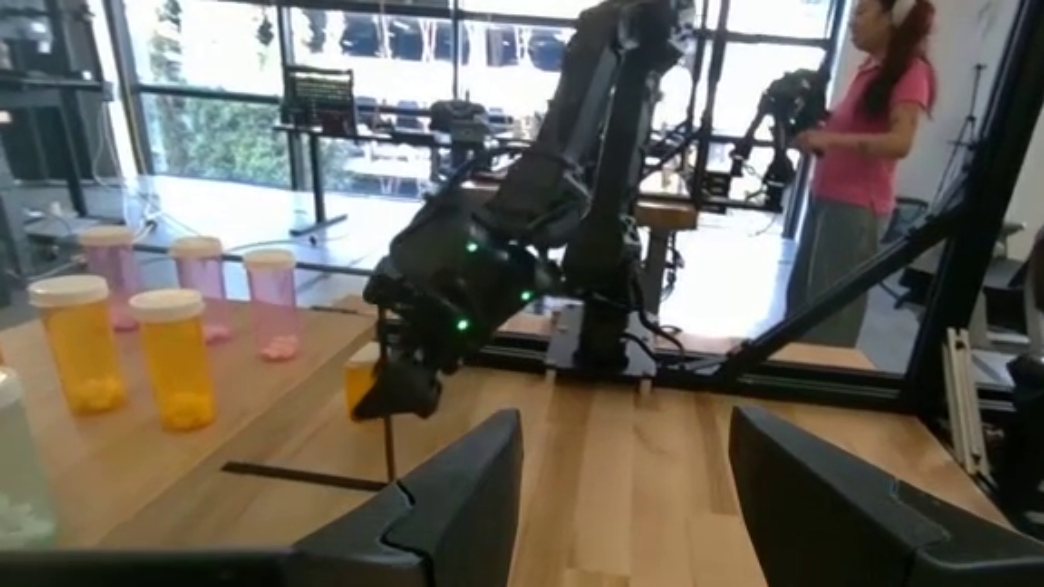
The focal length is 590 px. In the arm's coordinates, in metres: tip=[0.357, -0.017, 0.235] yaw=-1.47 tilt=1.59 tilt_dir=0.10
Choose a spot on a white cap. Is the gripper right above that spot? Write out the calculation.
White cap: pixel (64, 290)
Spot straight below the gripper: below the image
Error right in the image ≈ -0.229 m
Error up in the image ≈ 0.146 m
Image right, in the arm's axes = (cos(yaw), sin(yaw)) = (cos(-1.47), sin(-1.47)) = (0.101, -0.995)
Image up, in the arm's axes = (-sin(yaw), cos(yaw)) = (0.995, 0.101)
Move = error right × image right + error up × image up = -0.229 × (0.101, -0.995) + 0.146 × (0.995, 0.101) = (0.122, 0.243) m
Target = tip + move = (0.357, -0.017) + (0.122, 0.243) = (0.479, 0.226) m
Length of the move = √(0.122² + 0.243²) = 0.272 m
Lined up (within 0.02 m)? 0.272 ≥ 0.02, so no
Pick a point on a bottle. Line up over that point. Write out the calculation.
Bottle: pixel (164, 308)
Spot straight below the gripper: below the image
Error right in the image ≈ -0.179 m
Error up in the image ≈ 0.135 m
Image right, in the arm's axes = (cos(yaw), sin(yaw)) = (cos(-1.47), sin(-1.47)) = (0.101, -0.995)
Image up, in the arm's axes = (-sin(yaw), cos(yaw)) = (0.995, 0.101)
Move = error right × image right + error up × image up = -0.179 × (0.101, -0.995) + 0.135 × (0.995, 0.101) = (0.116, 0.192) m
Target = tip + move = (0.357, -0.017) + (0.116, 0.192) = (0.473, 0.175) m
Length of the move = √(0.116² + 0.192²) = 0.224 m
Lined up already (within 0.02 m)? 0.224 ≥ 0.02, so no
